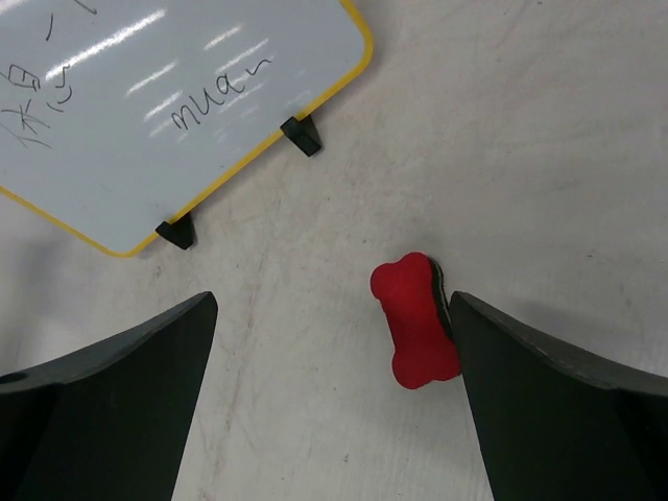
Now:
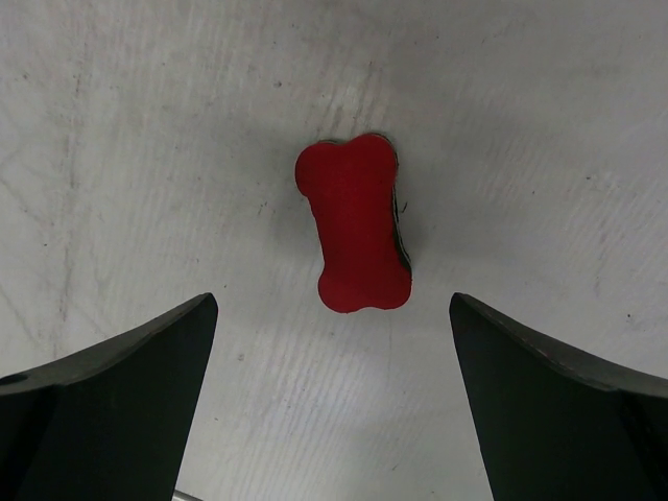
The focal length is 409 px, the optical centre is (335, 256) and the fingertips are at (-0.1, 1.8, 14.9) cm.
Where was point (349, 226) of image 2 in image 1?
[406, 314]
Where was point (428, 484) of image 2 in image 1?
out of view
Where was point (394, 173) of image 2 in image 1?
[433, 274]
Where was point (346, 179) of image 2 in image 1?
[399, 281]
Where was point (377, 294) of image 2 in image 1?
[436, 369]
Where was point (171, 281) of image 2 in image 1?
[299, 389]
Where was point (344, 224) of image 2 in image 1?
[403, 313]
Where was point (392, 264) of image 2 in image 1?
[443, 341]
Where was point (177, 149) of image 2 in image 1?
[308, 291]
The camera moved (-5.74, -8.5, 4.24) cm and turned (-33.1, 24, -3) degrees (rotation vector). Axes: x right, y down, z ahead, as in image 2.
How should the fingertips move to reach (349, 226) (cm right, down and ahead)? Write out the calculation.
Match in image 1: (406, 314)
Lens distortion: small
Corrected for the turn = (406, 314) rotated by (33.1, -24, 3) degrees = (229, 59)
Parallax in y = 59 - 226 = -167 px
Pixels from centre = 59 - 256 = -197 px
Depth = (focal length · move down - pixels from centre · move ahead) / parallax = (409 · (-8.5) - (-197) · 4.24) / (-167) = (-3476.5 - (-835.28)) / (-167) = -2641.22 / (-167) = 15.8 cm
Right of the camera = (x - centre x) · depth / focal length = (349 - 335) · 15.8 / 409 = 0.5 cm
Down from the camera = (y - centre y) · depth / focal length = (226 - 256) · 15.8 / 409 = -1.2 cm
Offset = (right, down, depth) - fingertips = (0.5, -1.2, 15.8) - (-0.1, 1.8, 14.9) = (0.6, -3.0, 0.9) cm
If I closed now, would that point be between the fingertips? no
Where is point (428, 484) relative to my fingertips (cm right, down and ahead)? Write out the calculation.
Match in image 1: out of view, so can't triangulate
Depth ≈ 22.7 cm
Right of the camera ≈ 5.2 cm
Down from the camera ≈ 12.8 cm
Offset = (right, down, depth) - fingertips = (5.2, 12.8, 22.7) - (-0.1, 1.8, 14.9) = (5.3, 11.0, 7.8) cm
If I closed now, would that point be between the fingertips? no
